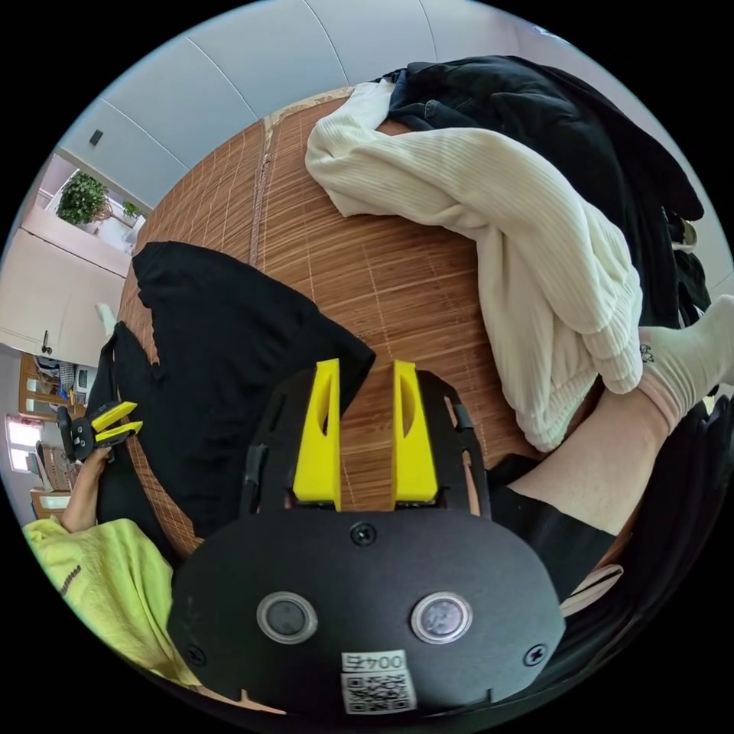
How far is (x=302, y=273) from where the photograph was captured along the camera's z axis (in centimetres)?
28.4

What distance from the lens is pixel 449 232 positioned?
0.808ft

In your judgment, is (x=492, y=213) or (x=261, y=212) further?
(x=261, y=212)

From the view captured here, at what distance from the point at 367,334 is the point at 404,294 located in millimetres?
67

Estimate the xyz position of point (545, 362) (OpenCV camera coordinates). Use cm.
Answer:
(15.6, -1.1, 15.1)

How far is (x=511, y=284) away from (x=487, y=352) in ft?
0.27

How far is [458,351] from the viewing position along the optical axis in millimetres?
231

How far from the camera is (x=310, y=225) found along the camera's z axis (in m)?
0.29

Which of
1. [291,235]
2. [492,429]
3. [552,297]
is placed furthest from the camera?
[291,235]

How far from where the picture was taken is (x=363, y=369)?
0.22 m

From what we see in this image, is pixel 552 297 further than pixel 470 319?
No

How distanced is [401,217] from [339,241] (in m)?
0.10

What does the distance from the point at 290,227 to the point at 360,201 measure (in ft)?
0.46

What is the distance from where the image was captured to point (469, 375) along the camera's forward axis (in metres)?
0.23

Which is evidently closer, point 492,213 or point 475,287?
point 492,213

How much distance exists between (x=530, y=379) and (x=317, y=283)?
28.0 cm

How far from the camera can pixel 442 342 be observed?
0.23m

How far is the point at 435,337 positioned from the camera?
237 mm

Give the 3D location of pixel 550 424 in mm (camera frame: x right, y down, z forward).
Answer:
(187, 52, 169)

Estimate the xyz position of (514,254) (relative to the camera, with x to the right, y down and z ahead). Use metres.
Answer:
(0.141, -0.117, 0.161)

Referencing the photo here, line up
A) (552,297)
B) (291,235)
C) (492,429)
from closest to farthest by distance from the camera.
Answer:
1. (552,297)
2. (492,429)
3. (291,235)

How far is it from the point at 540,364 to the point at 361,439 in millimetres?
202

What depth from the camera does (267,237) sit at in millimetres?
310
